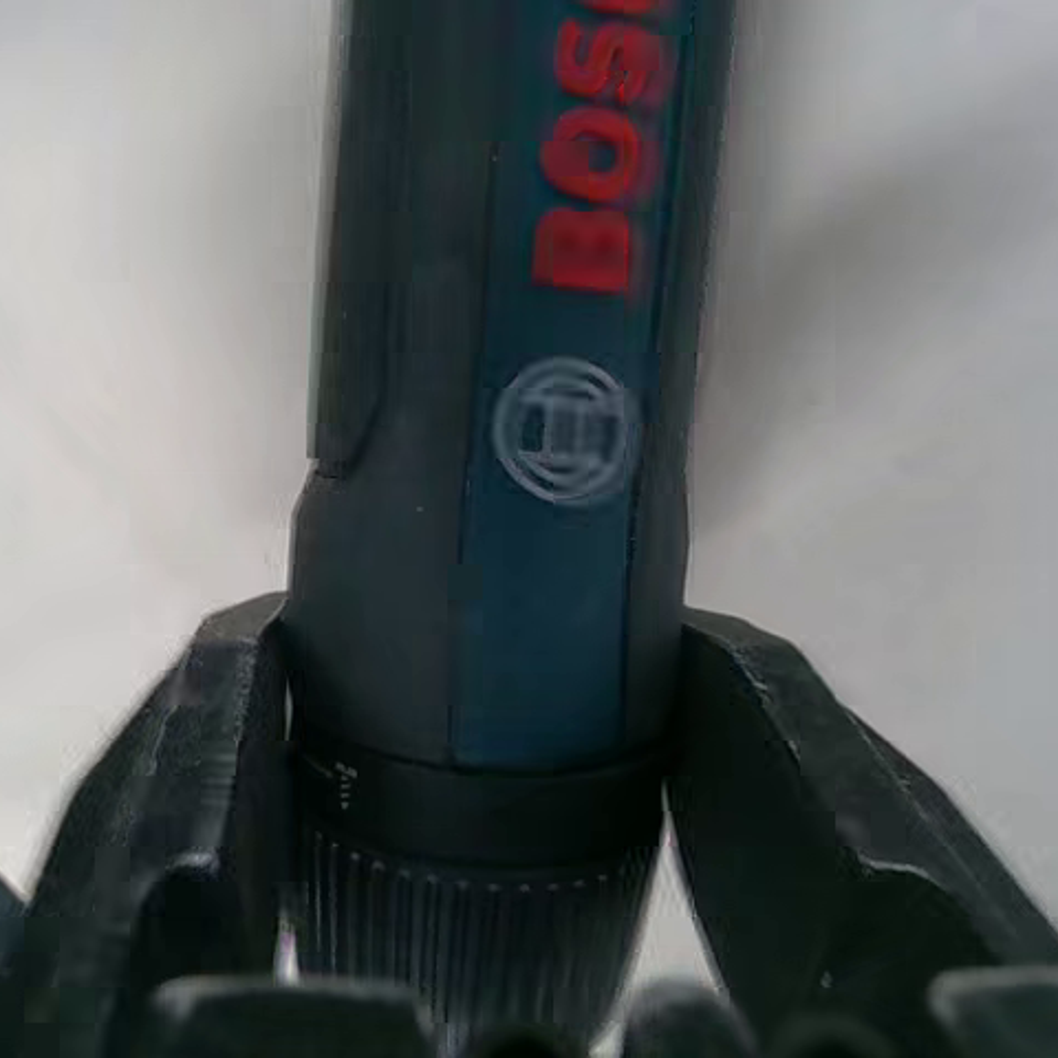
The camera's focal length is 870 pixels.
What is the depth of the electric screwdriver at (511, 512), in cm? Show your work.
Real span ~ 3.4 cm
Endpoints: (302, 495), (686, 528)
Span in the image = sqrt((686 - 302)**2 + (528 - 495)**2) = 385 px
Distance = focal length * real span / span in the image = 870 * 3.4 / 385 = 7.7 cm
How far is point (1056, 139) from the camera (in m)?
0.089
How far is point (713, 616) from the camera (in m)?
0.092
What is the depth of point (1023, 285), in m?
0.092
